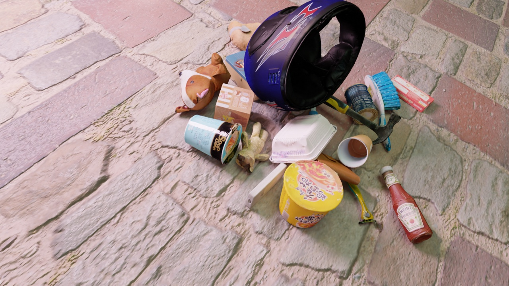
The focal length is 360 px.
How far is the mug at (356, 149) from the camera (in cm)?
98.0
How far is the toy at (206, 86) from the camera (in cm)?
102.0
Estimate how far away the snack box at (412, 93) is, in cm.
125.3
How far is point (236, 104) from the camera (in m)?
0.972
